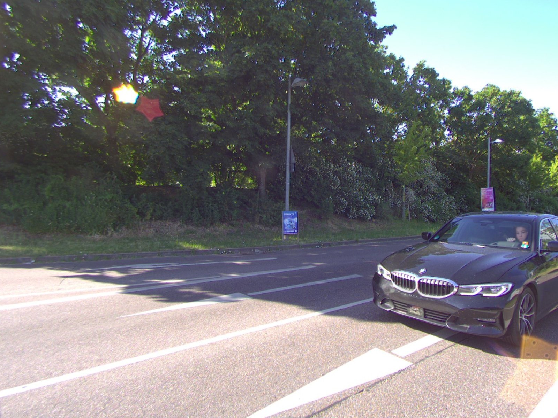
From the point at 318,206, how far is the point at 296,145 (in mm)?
6086

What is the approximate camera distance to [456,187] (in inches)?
1165

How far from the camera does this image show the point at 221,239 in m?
13.3

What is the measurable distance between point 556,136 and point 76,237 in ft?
184

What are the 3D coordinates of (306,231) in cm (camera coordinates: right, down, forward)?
(130, 99, 1613)

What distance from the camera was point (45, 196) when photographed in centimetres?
1259

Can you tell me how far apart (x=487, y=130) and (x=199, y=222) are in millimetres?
25283

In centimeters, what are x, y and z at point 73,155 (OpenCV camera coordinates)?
(-846, -211, 1468)

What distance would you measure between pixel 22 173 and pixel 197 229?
6728 millimetres

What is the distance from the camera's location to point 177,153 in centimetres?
1274

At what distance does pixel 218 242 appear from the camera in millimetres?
12294

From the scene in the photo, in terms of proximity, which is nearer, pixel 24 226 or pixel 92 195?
pixel 24 226

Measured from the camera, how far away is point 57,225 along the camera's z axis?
11.8 metres

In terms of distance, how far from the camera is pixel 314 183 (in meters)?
19.6

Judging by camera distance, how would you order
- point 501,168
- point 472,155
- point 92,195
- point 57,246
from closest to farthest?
point 57,246, point 92,195, point 501,168, point 472,155

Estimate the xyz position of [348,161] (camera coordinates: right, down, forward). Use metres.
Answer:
(4.78, -3.17, 23.63)

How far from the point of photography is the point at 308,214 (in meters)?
18.4

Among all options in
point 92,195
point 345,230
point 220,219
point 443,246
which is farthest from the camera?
point 345,230

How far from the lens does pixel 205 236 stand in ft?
44.2

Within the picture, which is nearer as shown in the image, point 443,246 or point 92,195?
point 443,246

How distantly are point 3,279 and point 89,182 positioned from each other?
792cm

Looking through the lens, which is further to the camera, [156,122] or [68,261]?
[156,122]

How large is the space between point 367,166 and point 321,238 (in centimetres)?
1151
